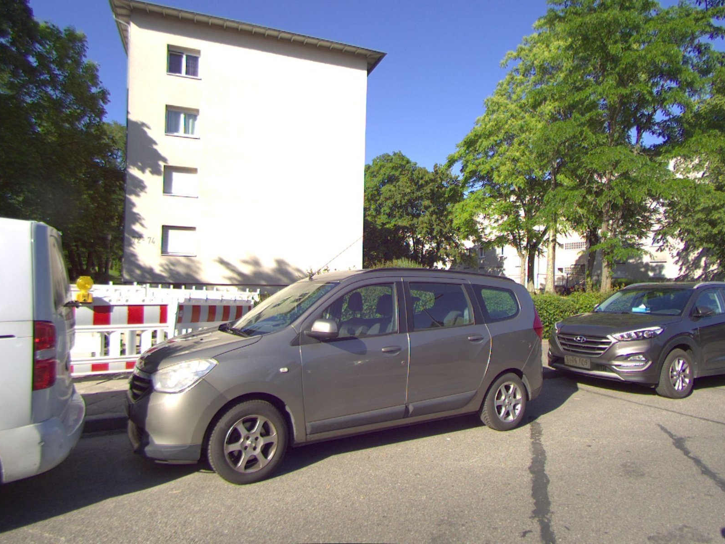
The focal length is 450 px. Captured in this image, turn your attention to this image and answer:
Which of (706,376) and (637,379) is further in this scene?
(706,376)

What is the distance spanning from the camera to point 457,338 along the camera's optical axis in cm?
453

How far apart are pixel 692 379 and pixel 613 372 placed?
2396mm

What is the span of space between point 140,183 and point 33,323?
2003cm

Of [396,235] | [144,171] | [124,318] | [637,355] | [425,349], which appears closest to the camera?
[425,349]

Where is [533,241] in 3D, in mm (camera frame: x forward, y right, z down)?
(33199, 12517, -2111)

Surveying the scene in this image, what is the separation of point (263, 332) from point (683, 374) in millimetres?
6286

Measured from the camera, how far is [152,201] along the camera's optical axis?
20654 mm

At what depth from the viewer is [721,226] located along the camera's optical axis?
2702cm

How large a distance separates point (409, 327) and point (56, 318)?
282 cm

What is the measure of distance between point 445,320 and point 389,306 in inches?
26.7

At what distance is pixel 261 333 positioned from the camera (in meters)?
3.52

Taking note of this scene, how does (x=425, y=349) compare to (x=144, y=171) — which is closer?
(x=425, y=349)

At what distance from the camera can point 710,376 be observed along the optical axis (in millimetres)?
8143

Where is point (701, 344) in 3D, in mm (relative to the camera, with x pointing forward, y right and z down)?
(6824, 5067, 1043)

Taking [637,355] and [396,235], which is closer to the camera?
[637,355]

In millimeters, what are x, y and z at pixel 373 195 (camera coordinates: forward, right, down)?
(49411, 1132, -8129)

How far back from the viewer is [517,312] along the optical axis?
16.6 ft

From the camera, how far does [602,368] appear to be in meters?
6.58

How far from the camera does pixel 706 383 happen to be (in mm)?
7369

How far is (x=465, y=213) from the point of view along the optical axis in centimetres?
2880

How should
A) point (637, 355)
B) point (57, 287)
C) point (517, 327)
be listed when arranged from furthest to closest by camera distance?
point (637, 355)
point (517, 327)
point (57, 287)

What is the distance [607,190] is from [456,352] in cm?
1387
